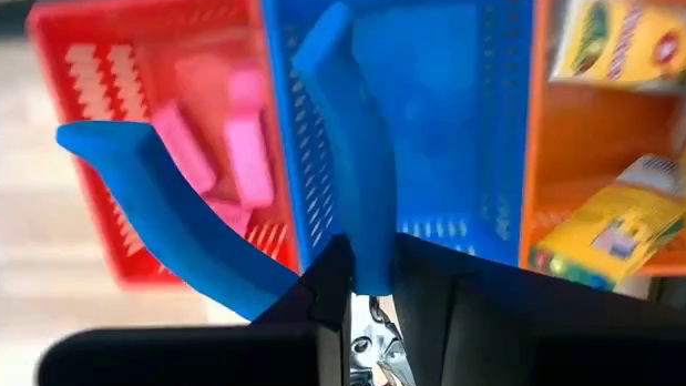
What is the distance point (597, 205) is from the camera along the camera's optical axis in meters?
0.177

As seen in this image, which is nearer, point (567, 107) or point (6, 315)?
point (567, 107)

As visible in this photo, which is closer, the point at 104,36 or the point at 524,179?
the point at 524,179

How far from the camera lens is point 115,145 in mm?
71

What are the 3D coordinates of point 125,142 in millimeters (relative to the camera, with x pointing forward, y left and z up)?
(72, 44, 10)

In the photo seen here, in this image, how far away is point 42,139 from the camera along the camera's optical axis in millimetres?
251

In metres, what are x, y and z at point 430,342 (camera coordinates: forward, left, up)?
(0.072, -0.017, -0.030)

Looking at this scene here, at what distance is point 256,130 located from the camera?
20.5 centimetres

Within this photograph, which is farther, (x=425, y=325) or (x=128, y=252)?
(x=128, y=252)

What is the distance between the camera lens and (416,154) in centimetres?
21.9

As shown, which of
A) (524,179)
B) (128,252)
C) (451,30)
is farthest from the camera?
(128,252)

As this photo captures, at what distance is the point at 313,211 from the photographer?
7.60 inches

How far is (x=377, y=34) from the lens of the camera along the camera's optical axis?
0.199m

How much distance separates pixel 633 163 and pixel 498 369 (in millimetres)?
208

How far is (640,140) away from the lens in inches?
7.99

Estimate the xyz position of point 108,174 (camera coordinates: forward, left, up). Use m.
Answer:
(0.074, 0.049, 0.004)

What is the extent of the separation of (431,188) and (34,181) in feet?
0.941

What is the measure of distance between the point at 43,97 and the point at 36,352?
0.782 feet

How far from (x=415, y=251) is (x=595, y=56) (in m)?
0.130

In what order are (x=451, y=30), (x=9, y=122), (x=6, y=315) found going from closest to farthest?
1. (x=451, y=30)
2. (x=9, y=122)
3. (x=6, y=315)

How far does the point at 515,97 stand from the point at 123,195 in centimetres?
15.7

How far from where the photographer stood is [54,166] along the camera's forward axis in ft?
0.843

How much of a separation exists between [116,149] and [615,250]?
0.193m
